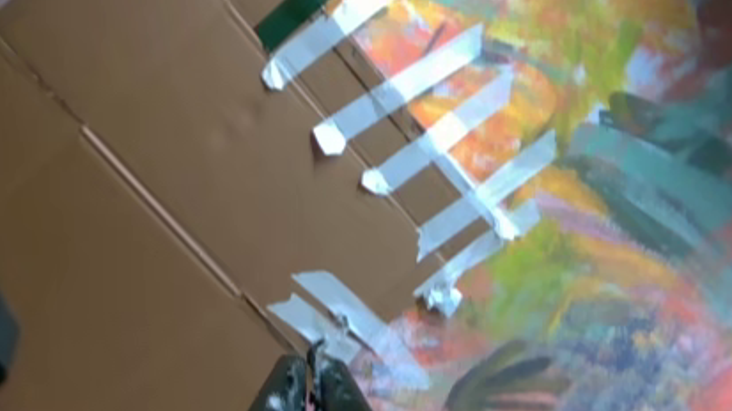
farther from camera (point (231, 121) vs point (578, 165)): Point (578, 165)
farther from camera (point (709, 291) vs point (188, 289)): Point (709, 291)
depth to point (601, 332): 45.9in
